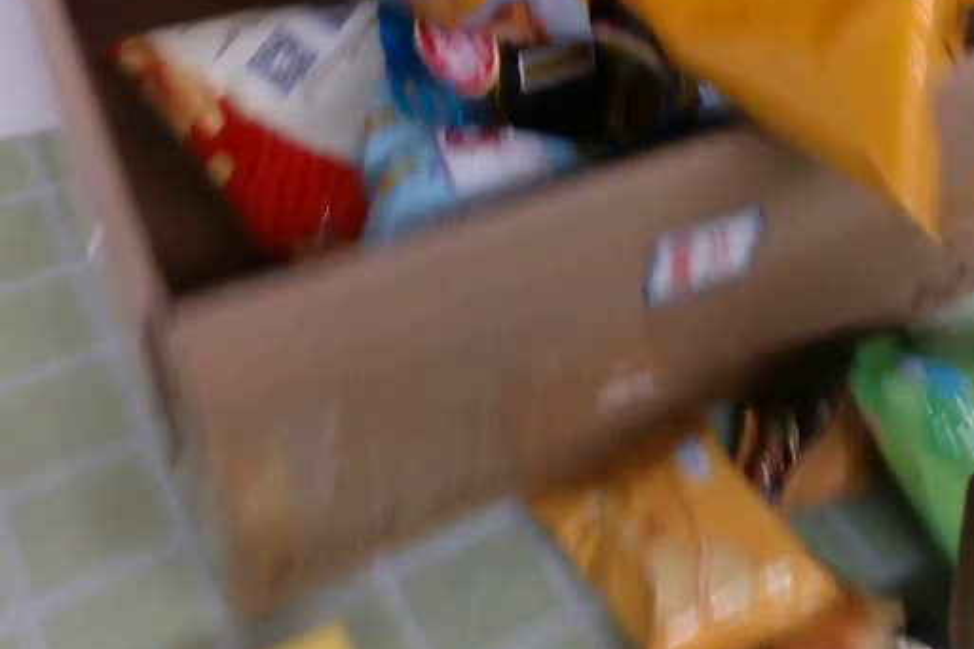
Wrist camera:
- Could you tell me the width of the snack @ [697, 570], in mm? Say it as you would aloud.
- sixty-one millimetres
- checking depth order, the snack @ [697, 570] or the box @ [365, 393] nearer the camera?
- the box
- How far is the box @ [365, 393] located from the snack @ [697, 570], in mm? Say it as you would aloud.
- one hundred thirty-three millimetres
